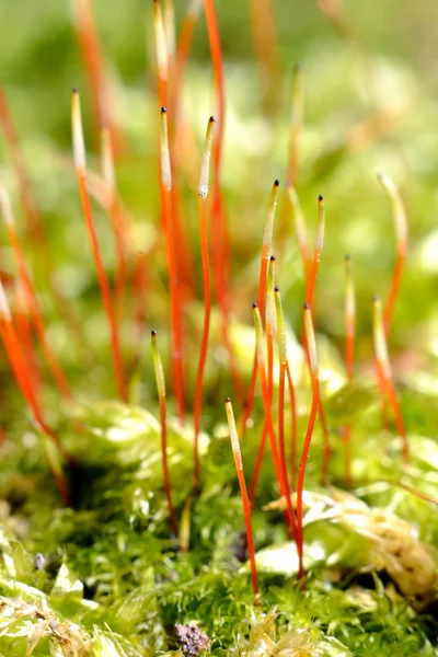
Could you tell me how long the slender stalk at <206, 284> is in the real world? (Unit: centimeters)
1.7
